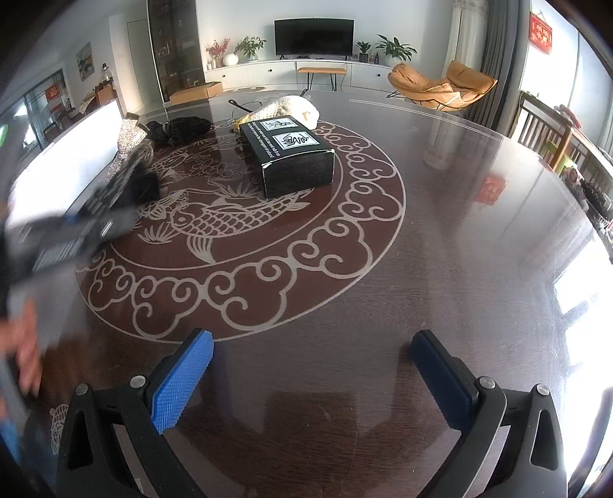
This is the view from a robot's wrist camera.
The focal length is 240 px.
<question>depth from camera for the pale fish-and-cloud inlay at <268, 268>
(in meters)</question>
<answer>0.141 meters</answer>
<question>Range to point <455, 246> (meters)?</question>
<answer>0.152 meters</answer>
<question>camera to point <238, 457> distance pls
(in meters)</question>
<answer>0.078 meters</answer>
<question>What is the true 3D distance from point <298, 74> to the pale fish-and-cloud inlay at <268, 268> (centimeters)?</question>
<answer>278.9 centimeters</answer>
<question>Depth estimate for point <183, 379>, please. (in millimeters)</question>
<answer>76 millimeters</answer>
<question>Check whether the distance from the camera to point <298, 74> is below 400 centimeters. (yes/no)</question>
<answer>yes</answer>
